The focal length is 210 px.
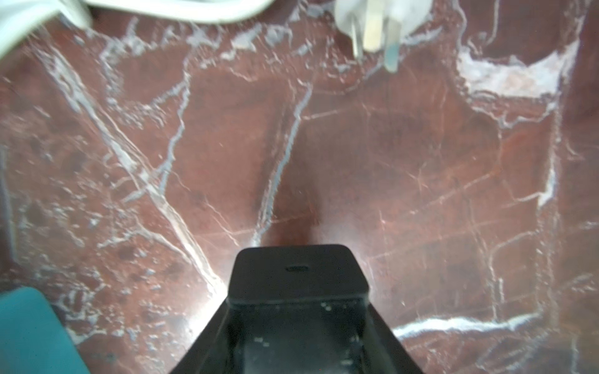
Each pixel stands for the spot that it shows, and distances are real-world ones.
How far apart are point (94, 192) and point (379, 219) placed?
0.544 ft

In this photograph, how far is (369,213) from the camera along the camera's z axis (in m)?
0.13

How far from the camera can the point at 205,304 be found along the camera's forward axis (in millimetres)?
135

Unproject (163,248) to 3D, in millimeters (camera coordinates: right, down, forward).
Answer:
(-79, 36, 127)

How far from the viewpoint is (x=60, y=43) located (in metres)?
0.10

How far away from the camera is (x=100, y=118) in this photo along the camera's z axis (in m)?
0.11

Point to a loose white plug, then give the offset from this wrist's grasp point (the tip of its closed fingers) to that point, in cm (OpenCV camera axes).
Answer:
(379, 23), offset (3.0, -10.5, -2.0)

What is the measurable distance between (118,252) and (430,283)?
0.20 m

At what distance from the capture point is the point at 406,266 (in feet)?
0.44

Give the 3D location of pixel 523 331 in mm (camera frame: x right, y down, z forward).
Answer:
(163, 97, 149)

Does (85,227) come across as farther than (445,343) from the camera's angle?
No

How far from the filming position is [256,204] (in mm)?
124

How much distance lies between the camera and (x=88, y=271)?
0.420ft

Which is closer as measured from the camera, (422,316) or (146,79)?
(146,79)

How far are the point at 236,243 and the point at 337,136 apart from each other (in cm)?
8.3

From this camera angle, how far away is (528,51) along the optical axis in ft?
0.37

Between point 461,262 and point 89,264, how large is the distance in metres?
0.23
